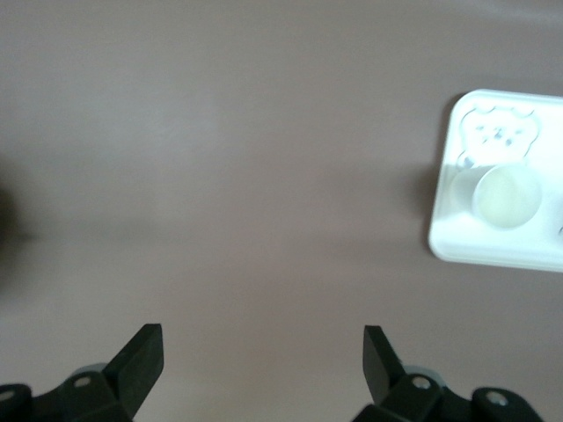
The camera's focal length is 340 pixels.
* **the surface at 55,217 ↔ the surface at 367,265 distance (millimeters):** 437
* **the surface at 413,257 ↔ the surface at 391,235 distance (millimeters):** 45
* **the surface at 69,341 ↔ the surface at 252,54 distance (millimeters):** 486
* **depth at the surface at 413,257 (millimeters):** 469
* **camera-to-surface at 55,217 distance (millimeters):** 469
